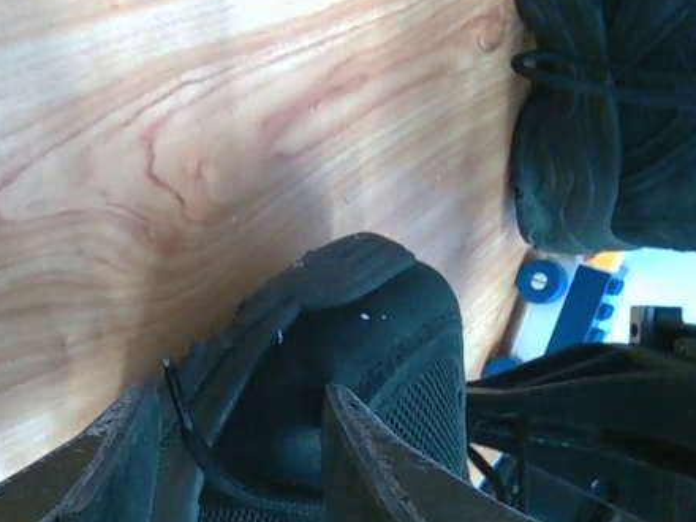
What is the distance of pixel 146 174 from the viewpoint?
15.1cm

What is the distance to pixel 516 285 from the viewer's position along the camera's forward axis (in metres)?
0.43

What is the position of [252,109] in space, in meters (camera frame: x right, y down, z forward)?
(-0.025, -0.038, 0.175)

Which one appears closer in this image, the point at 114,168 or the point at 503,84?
the point at 114,168

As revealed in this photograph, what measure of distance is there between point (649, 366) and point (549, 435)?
4.0cm

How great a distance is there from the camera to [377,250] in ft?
0.56

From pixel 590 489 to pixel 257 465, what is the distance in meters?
0.14

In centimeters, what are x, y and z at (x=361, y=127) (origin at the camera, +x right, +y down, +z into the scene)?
(0.3, -4.2, 22.3)

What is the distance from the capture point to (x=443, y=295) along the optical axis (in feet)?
0.56

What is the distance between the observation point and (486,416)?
0.26 metres

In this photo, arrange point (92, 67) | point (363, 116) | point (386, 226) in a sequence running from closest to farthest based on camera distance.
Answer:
1. point (92, 67)
2. point (363, 116)
3. point (386, 226)

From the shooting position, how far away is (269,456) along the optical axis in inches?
5.87

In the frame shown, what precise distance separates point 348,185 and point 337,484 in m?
0.13

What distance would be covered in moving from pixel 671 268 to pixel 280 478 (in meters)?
0.74

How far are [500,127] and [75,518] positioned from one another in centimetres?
28.9

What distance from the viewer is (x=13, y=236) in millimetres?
125

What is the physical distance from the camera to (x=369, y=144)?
23.1 cm

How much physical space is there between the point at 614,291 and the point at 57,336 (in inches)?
14.23

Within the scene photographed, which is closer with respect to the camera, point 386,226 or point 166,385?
point 166,385

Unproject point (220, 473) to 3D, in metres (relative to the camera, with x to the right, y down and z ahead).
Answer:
(-0.029, 0.048, 0.150)

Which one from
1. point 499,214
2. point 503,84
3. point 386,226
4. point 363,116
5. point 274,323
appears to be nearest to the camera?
point 274,323

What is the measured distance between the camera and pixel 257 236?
7.61 inches

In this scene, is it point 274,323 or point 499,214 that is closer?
point 274,323
